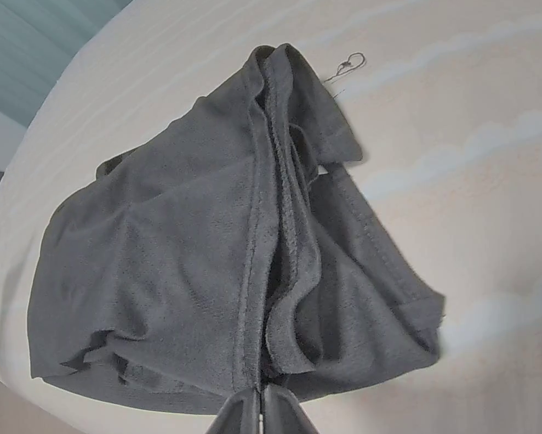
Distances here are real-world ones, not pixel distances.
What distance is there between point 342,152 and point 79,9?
200.8 centimetres

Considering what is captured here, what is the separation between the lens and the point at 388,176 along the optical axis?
139 millimetres

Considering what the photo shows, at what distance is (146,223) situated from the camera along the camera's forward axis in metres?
0.165

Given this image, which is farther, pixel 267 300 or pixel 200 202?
pixel 200 202

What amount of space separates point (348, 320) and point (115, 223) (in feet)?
0.538

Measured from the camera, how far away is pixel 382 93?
6.41 inches

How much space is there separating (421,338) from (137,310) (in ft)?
0.456

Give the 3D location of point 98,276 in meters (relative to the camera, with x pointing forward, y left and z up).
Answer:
(0.169, 0.116, -0.039)

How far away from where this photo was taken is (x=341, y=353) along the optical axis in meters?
0.102

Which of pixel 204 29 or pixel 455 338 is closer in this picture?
pixel 455 338

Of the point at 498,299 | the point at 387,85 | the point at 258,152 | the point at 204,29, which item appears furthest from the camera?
the point at 204,29

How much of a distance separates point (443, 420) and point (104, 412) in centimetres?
21.2

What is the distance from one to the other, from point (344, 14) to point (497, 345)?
0.258 metres

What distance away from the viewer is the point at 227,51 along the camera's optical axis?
0.279 metres

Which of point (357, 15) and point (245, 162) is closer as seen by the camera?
point (245, 162)

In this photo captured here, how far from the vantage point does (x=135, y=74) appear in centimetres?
40.7

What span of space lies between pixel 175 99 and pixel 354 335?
0.284 metres

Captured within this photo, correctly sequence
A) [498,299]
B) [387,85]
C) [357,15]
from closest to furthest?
[498,299], [387,85], [357,15]

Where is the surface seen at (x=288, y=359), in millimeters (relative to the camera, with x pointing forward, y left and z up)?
(98, -7, -53)

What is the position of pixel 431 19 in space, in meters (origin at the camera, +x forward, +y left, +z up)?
(0.171, -0.117, 0.145)

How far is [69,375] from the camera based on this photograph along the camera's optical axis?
17.3 cm

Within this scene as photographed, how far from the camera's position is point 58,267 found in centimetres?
20.2

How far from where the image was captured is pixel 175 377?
117 mm
